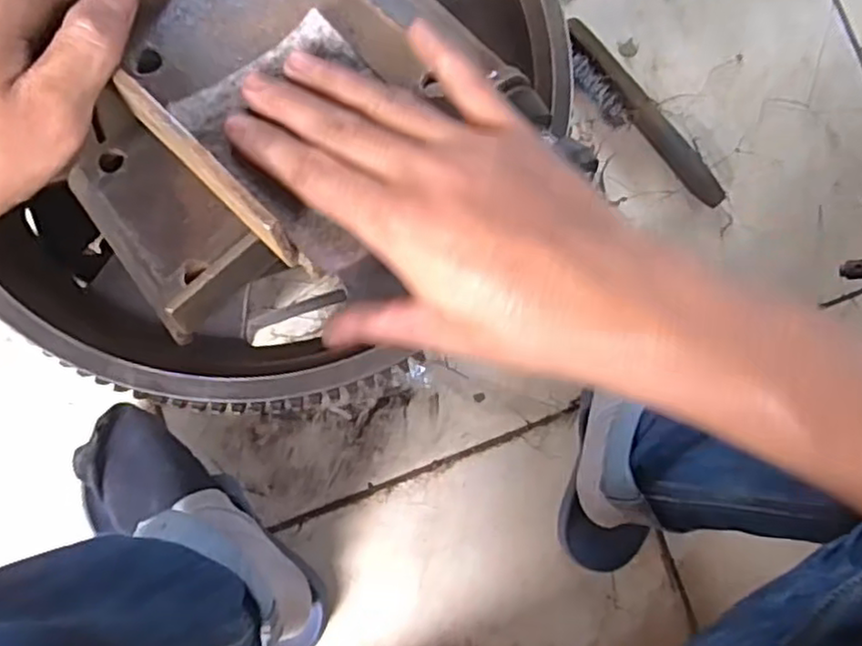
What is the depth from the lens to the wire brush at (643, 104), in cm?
68.9
